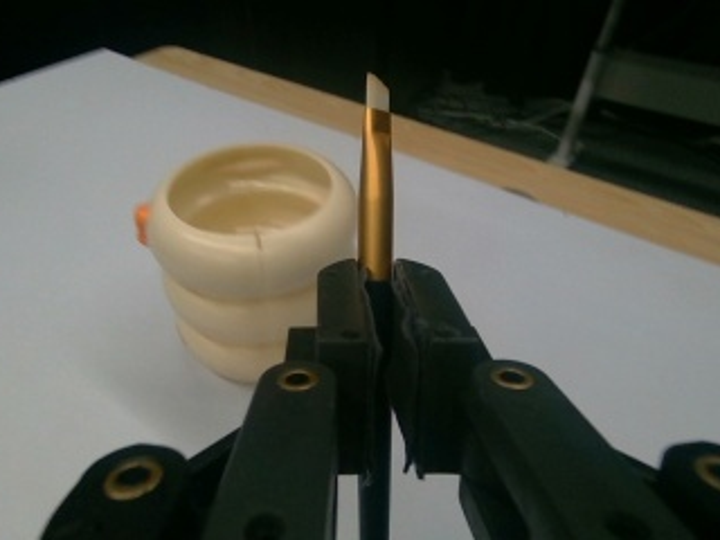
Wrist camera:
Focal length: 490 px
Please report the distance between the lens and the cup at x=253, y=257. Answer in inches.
8.1 inches
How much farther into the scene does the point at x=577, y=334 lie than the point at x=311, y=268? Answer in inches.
3.5 inches
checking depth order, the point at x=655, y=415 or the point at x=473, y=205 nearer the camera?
the point at x=655, y=415
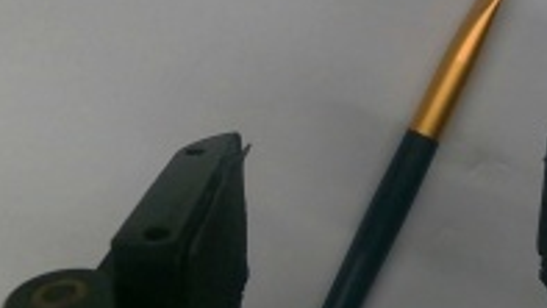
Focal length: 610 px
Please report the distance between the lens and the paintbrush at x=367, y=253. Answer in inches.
5.2 inches
